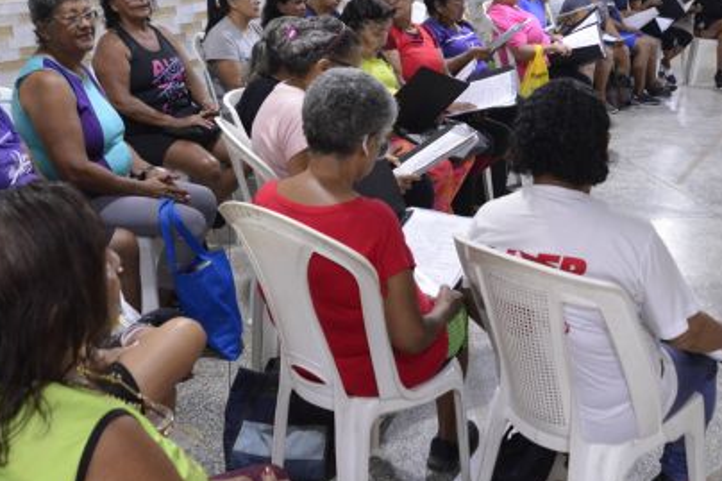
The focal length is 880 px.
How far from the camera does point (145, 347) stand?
203 cm

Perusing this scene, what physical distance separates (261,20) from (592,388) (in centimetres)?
348

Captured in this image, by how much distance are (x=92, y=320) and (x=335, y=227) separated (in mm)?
738

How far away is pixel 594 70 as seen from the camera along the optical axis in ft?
20.4

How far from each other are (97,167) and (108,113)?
0.25m

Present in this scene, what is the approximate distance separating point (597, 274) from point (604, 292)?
11 centimetres

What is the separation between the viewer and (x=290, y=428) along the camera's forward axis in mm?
2202

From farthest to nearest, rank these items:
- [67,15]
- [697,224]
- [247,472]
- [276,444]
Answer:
[697,224]
[67,15]
[276,444]
[247,472]

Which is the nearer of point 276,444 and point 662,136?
point 276,444

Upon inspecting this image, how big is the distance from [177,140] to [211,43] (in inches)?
32.0

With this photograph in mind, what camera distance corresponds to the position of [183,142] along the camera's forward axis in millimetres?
3589

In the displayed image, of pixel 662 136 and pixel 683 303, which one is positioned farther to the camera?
pixel 662 136

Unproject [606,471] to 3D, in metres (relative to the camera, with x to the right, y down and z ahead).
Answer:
(0.48, 0.45, 1.67)

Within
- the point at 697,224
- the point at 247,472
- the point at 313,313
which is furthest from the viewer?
the point at 697,224

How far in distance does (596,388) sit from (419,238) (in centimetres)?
79

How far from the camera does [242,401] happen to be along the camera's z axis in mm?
2214

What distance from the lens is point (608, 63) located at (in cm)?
639

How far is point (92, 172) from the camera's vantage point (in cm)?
286

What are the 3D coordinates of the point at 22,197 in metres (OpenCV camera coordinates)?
(-0.39, -0.05, 1.07)

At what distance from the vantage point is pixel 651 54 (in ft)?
23.4

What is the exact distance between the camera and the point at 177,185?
10.1ft

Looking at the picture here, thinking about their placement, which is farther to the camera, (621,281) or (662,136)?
(662,136)

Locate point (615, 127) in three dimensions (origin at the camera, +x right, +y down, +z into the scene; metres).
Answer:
(1.82, -0.81, 6.15)
